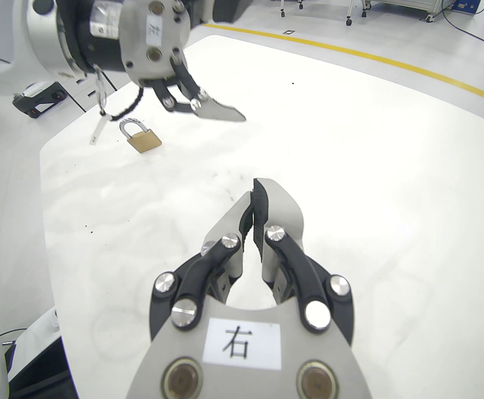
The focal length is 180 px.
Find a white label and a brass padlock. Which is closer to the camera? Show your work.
White label: at (232, 342), depth ~ 5.0 cm
Brass padlock: at (145, 140), depth ~ 30.5 cm
Compare the depths: 5.0 < 30.5
Closer: white label
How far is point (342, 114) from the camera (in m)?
0.254
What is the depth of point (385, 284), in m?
0.149
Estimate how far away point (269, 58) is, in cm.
38.2
